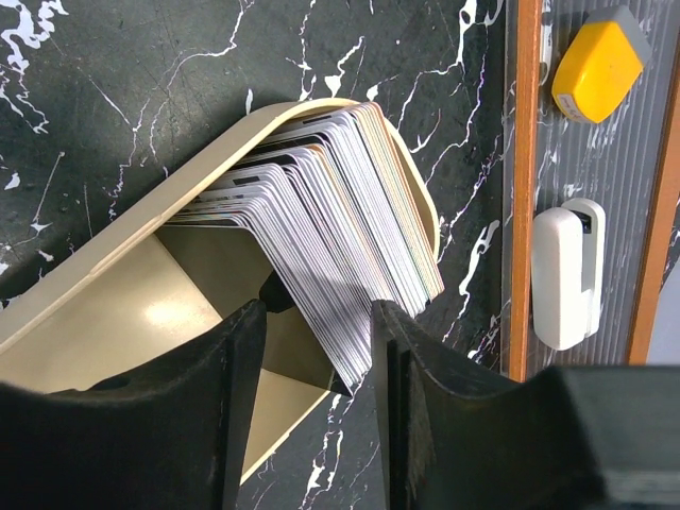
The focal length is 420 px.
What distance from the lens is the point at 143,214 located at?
0.431 feet

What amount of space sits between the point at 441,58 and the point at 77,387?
21.9 centimetres

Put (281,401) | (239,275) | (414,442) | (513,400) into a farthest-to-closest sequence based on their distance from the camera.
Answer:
1. (281,401)
2. (239,275)
3. (414,442)
4. (513,400)

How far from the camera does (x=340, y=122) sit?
0.134 metres

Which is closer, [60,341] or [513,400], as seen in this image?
[513,400]

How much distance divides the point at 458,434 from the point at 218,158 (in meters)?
0.114

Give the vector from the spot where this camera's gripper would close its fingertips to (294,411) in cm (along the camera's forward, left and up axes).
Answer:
(2.6, 1.1, -4.8)

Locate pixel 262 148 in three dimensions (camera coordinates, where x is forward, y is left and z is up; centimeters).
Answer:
(14.6, 2.7, 3.9)

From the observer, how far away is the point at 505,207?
0.859 ft

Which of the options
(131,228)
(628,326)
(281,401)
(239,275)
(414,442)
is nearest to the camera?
(414,442)

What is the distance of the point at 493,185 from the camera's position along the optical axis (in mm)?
253

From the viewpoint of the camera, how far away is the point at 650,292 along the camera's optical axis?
0.353 meters

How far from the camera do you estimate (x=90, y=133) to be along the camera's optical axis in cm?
14.2

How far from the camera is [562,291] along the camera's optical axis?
27.5 cm

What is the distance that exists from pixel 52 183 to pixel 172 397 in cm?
11.8

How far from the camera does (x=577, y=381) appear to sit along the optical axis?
3.4cm

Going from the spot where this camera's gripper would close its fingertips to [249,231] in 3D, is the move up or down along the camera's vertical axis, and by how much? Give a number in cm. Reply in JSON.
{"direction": "up", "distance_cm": 2.5}

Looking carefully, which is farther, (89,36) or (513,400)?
(89,36)

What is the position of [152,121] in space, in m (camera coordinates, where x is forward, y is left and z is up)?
(0.151, 0.068, 0.050)

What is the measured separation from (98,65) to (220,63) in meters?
0.041

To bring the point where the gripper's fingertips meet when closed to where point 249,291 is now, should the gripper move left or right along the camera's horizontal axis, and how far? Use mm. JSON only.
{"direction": "left", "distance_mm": 25}

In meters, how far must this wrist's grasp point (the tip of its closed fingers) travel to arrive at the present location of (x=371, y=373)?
0.114

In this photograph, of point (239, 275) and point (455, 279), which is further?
point (455, 279)

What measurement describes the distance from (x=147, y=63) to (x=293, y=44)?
57mm

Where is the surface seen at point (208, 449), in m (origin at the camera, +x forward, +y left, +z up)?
(0.075, 0.024, -0.035)

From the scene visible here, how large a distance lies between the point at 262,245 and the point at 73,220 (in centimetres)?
7.6

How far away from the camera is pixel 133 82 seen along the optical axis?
0.473 ft
